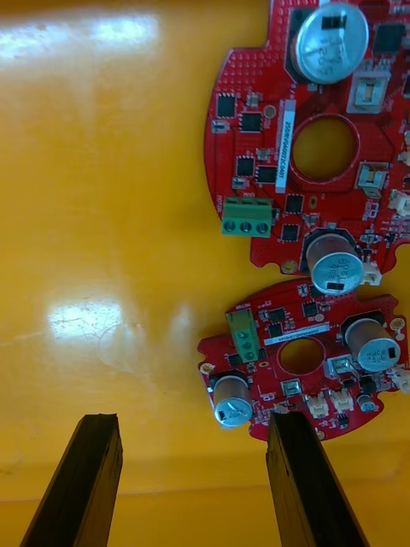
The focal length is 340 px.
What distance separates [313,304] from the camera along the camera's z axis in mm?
137

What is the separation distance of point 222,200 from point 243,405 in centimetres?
8.4

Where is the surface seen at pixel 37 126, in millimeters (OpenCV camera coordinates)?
(-51, -45, 107)

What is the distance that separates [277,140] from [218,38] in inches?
1.32

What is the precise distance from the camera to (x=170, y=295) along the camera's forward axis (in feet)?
0.461

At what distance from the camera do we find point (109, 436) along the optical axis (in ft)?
0.310

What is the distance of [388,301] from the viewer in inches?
5.38

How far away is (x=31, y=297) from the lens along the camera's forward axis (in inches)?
5.53

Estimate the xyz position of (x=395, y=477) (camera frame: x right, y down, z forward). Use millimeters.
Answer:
(128, 137, 214)

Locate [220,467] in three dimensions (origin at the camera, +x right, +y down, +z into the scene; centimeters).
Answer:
(1.5, 12.6, 20.8)

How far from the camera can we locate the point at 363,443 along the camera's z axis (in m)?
0.200

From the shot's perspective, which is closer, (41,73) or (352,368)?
(41,73)

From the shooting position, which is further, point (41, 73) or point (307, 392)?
point (307, 392)

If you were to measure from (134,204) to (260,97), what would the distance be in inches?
2.14

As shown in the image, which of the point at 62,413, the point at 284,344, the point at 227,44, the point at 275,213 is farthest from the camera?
the point at 62,413

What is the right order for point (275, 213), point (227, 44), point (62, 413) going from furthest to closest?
point (62, 413) > point (275, 213) > point (227, 44)

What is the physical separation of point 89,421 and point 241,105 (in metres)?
0.106

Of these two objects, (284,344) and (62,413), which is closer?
(284,344)

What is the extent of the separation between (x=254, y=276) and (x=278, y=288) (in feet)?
0.034

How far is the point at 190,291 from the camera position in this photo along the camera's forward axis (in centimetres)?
14.0

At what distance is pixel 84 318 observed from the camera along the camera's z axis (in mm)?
146

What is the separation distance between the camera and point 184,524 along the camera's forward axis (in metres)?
0.207

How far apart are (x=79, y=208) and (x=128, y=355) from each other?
74mm
